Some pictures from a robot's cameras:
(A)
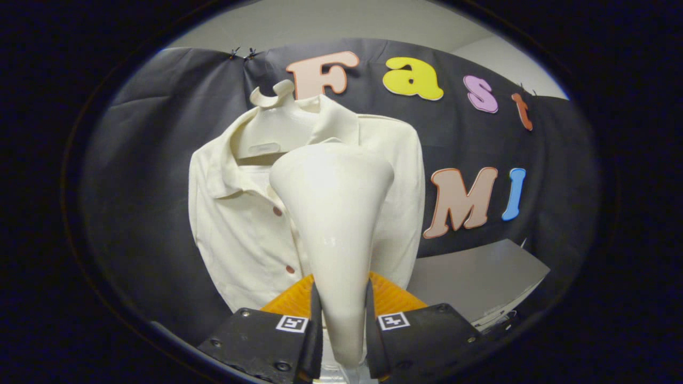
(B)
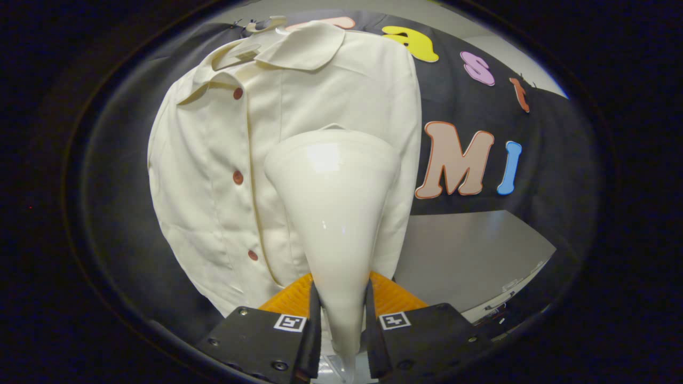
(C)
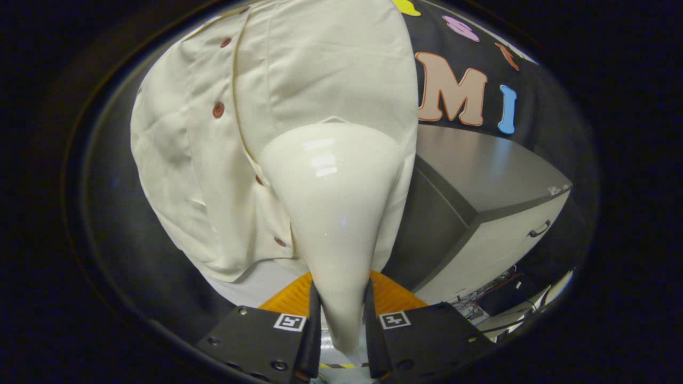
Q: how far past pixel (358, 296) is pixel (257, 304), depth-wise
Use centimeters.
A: 11.0 cm
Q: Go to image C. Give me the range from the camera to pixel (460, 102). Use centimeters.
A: 39.1 cm
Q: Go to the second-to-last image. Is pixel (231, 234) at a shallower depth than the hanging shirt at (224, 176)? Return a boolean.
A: False
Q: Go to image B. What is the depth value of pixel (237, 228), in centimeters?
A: 15.6 cm
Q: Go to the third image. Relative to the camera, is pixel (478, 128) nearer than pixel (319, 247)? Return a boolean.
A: False
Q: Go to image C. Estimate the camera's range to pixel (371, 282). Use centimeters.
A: 10.8 cm
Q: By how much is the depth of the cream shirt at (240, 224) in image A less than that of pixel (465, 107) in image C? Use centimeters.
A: 19.3 cm
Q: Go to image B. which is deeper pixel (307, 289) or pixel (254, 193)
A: Pixel (254, 193)
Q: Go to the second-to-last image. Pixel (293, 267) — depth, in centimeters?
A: 16.6 cm
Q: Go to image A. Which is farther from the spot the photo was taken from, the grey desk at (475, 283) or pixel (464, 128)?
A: Pixel (464, 128)
